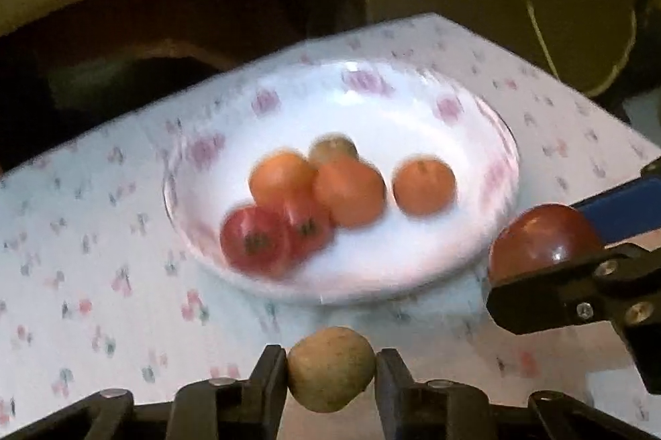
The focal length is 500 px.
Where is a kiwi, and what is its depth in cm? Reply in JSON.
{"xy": [330, 368], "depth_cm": 14.1}
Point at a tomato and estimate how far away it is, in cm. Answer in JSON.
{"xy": [544, 239], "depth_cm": 14.6}
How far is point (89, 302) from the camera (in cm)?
23.9
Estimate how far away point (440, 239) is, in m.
0.24
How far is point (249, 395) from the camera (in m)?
0.11
